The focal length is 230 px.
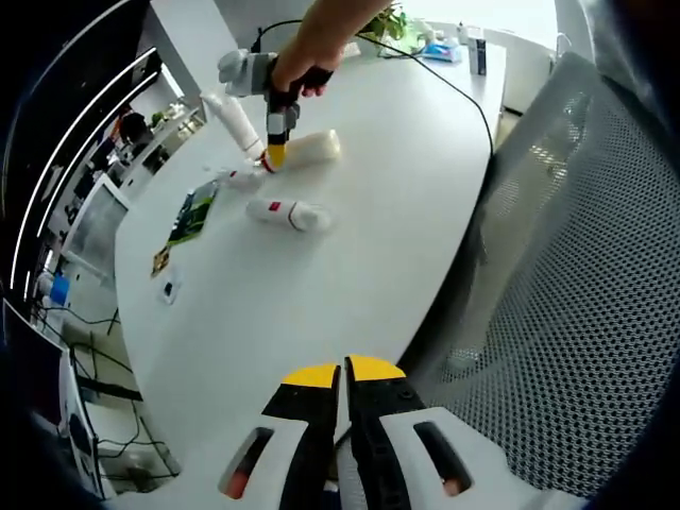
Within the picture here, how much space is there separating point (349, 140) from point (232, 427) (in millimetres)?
446

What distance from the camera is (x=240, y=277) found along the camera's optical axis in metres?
0.266

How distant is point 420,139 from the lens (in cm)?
30.9

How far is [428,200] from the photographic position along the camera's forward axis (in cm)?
24.9

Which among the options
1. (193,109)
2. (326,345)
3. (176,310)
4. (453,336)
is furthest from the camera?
(193,109)

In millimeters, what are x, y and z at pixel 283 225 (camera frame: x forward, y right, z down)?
(273, -76, -36)

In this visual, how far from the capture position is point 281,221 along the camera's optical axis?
26.5 centimetres

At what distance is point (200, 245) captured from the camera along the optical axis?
0.324 metres

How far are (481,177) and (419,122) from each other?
0.549 ft

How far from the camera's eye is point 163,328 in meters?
0.265

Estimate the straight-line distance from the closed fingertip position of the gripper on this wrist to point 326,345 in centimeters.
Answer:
8.5

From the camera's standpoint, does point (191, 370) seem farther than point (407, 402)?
Yes

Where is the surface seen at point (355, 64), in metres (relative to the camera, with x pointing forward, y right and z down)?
(0.656, 0.044, -0.755)

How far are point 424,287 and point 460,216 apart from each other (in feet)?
0.314

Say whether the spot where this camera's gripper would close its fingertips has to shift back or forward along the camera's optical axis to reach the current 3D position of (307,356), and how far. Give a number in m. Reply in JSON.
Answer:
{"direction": "forward", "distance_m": 0.075}

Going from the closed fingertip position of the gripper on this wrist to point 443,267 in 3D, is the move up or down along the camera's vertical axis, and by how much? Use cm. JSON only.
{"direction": "up", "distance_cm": 3.8}

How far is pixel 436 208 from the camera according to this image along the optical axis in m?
0.241

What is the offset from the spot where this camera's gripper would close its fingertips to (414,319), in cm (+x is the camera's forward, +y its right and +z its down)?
(6.7, 6.6, 0.8)

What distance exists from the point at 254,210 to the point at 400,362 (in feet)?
0.830

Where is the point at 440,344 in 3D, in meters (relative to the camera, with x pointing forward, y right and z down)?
(0.177, 0.086, 0.080)

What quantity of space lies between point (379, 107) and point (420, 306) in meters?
0.403

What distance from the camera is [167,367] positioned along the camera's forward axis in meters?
0.229

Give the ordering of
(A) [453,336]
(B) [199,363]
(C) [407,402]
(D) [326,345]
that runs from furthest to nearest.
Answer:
(B) [199,363], (D) [326,345], (A) [453,336], (C) [407,402]

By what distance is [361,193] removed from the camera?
280 millimetres

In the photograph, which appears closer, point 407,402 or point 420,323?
point 407,402

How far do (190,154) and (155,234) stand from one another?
382 mm
